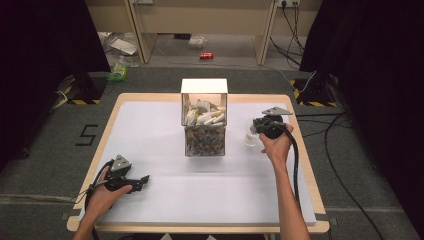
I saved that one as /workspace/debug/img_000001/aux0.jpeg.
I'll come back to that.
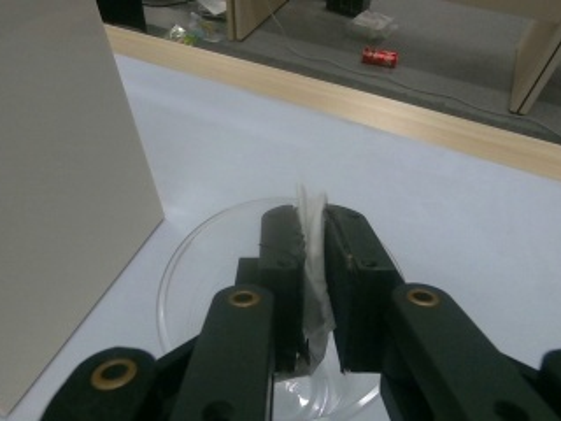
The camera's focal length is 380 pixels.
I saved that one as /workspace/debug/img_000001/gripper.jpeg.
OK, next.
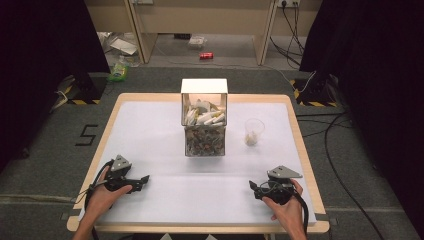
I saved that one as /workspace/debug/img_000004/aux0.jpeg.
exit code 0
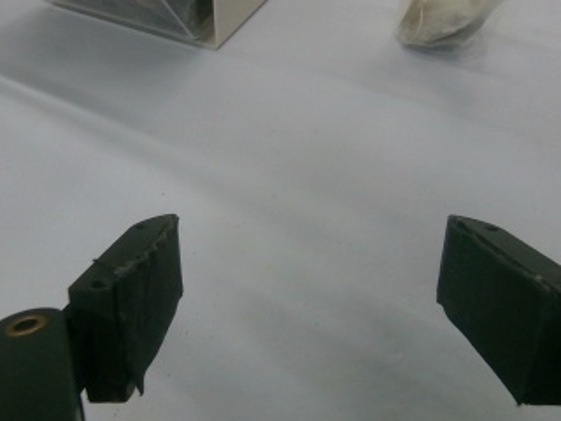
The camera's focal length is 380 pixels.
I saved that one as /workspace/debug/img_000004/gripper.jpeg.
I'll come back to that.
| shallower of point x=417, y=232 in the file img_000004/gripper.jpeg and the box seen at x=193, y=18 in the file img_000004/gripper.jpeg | Point x=417, y=232 in the file img_000004/gripper.jpeg. |
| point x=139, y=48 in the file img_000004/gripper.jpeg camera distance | 212 mm. |
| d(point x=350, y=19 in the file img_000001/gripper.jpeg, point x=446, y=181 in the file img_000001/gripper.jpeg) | 1784 mm. |
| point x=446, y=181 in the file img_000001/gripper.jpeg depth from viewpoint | 269 mm. |
